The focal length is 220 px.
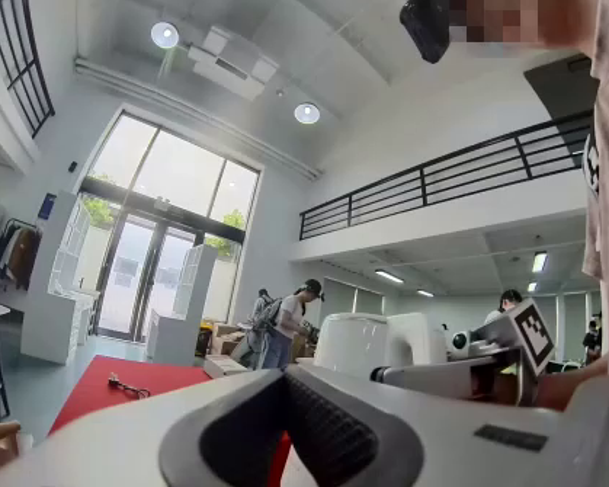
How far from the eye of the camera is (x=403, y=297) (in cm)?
595.8

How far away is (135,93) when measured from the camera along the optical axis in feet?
9.024

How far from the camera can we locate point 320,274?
4982mm

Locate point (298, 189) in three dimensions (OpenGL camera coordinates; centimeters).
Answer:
(-11.9, 123.0, -497.3)

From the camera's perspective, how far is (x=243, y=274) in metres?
3.833

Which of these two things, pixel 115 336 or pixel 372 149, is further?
pixel 372 149

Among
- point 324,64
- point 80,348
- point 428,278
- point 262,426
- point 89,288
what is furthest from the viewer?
point 428,278

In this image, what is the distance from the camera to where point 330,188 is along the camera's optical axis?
14.456 feet

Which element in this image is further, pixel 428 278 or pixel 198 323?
pixel 428 278

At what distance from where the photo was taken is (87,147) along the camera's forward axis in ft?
7.679

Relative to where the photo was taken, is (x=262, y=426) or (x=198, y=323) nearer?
(x=262, y=426)

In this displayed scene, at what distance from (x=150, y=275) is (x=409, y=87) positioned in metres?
5.576

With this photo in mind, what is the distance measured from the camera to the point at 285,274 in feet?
14.451

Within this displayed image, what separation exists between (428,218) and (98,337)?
16.069 feet

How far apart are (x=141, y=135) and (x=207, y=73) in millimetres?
1636

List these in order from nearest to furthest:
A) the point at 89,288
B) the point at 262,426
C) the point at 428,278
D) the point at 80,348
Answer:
1. the point at 262,426
2. the point at 80,348
3. the point at 89,288
4. the point at 428,278

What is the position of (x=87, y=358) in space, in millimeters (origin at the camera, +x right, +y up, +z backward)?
(-2363, -1247, -1524)

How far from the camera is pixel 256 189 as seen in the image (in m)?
4.366

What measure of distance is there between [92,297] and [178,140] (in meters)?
3.212

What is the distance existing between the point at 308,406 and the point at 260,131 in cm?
485.3

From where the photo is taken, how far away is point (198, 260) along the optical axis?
2.649 metres

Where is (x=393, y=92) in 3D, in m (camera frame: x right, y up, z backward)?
(1.726, 2.852, -3.690)

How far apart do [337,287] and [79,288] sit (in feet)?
16.885
